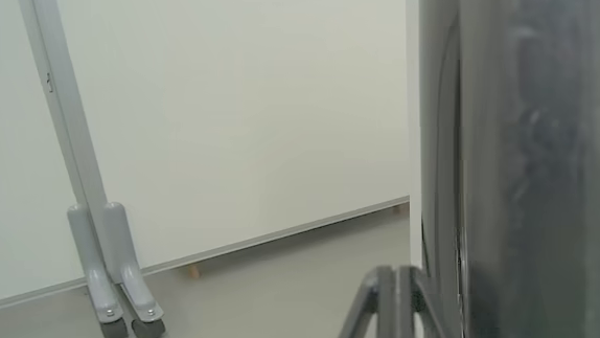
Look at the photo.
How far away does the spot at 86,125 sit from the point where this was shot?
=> 112.1 centimetres.
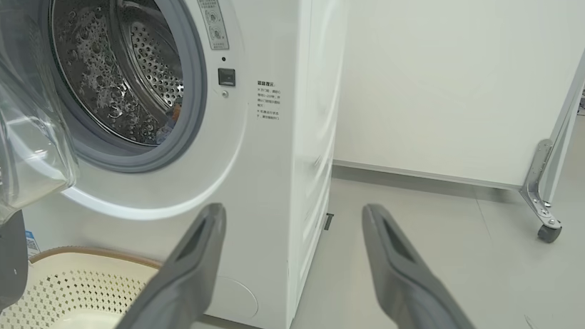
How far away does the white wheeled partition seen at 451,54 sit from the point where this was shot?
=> 98.5 centimetres.
